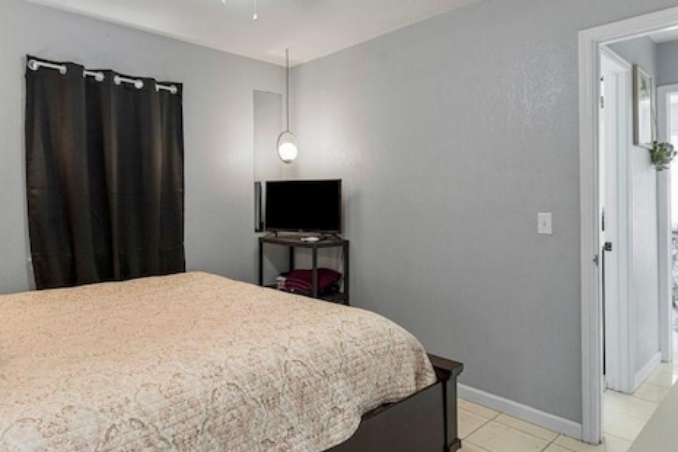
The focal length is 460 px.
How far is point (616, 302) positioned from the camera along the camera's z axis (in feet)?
10.5

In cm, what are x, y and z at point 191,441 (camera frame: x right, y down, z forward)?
(-41, 59, 129)

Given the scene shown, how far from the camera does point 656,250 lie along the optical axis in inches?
141

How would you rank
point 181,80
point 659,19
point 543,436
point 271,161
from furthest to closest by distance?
point 271,161 → point 181,80 → point 543,436 → point 659,19

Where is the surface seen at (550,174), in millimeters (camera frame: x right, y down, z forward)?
(1176, -296, 2640)

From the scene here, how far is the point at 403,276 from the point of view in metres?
3.40

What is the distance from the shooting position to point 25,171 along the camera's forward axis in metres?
2.71

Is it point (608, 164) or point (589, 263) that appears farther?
point (608, 164)

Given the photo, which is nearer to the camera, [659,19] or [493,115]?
[659,19]

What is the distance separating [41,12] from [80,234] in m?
1.42

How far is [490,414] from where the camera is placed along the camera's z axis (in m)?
2.91

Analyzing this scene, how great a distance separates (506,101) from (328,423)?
210 centimetres

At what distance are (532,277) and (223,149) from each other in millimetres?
2486

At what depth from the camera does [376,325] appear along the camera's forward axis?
6.49ft

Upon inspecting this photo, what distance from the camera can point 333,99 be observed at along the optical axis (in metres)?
3.82

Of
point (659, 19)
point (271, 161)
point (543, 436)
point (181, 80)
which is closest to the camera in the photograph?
point (659, 19)

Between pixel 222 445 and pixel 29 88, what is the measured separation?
8.26 ft

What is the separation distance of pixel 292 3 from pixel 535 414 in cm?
286

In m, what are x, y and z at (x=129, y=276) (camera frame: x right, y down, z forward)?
(-1.47, 0.35, 3.16)

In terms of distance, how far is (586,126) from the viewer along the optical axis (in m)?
2.47

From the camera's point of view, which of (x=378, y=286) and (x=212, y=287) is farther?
(x=378, y=286)

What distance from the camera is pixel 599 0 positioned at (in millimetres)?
2400

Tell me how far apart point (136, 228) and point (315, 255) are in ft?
4.24
